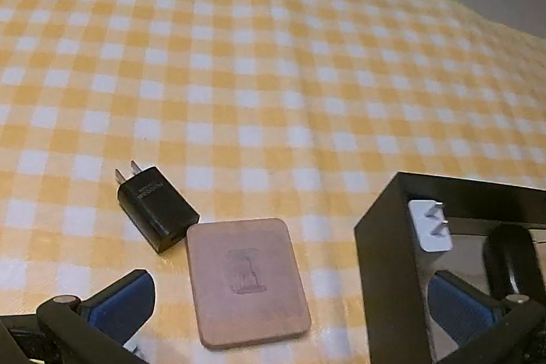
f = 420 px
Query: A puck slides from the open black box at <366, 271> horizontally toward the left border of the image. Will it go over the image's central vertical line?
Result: Yes.
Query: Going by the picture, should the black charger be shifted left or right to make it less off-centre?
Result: Right.
